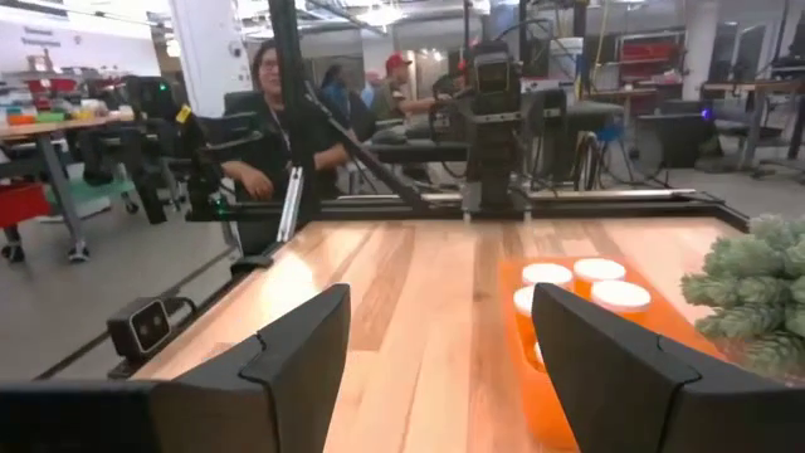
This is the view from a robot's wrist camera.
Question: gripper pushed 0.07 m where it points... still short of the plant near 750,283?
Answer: Yep.

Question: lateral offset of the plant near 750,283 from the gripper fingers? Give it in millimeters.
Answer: 219 mm right.

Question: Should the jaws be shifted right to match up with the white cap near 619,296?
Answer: Yep.

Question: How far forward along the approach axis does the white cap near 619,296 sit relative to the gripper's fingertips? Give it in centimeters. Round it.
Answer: 20 cm.

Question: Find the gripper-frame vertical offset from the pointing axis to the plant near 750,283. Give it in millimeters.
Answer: 72 mm down.

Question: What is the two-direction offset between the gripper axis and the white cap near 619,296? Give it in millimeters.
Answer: 168 mm right and 114 mm down.

